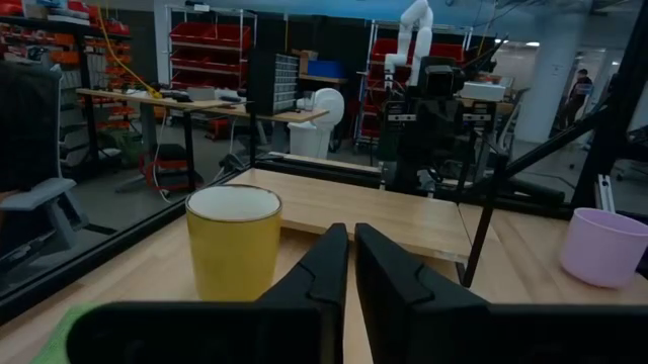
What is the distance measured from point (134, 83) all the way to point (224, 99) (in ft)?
3.873

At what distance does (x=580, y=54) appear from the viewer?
13.420 feet

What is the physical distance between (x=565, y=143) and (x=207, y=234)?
750mm

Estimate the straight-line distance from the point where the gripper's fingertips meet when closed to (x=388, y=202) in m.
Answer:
0.454

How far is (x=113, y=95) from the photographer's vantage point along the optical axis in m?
2.546

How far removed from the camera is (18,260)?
4.053 feet

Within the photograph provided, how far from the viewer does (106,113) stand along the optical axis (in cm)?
316.0

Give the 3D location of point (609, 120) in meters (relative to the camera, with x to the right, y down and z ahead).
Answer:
(0.568, -0.130, 0.651)

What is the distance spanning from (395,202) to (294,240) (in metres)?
0.188

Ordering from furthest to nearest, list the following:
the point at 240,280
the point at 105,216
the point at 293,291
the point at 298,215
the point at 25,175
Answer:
the point at 105,216 > the point at 25,175 > the point at 298,215 > the point at 240,280 > the point at 293,291

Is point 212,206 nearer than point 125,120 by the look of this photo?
Yes

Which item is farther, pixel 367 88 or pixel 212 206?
pixel 367 88

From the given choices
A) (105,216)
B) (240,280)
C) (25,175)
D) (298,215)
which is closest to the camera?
(240,280)

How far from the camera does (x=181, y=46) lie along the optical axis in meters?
4.361

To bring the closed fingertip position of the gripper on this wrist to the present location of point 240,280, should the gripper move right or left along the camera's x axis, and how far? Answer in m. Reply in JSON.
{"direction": "left", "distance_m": 0.088}

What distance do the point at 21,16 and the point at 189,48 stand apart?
1941 mm

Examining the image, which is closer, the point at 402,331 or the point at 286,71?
the point at 402,331

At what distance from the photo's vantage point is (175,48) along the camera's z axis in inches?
172.62

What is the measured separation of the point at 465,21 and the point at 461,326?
5.097 metres

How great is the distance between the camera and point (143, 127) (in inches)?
115.14

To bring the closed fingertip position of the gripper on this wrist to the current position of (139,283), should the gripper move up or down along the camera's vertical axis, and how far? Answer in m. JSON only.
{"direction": "down", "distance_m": 0.090}

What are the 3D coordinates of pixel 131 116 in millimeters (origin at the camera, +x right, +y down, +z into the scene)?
(-2061, -727, 3435)

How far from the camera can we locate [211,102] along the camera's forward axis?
2.571 meters

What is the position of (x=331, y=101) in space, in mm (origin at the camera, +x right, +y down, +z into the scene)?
(48, -740, 2892)

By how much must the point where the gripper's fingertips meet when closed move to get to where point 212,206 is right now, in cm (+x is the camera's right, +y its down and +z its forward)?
(-11.5, 0.1, 19.2)

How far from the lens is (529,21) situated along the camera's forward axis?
418.0 centimetres

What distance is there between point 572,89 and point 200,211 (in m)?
5.204
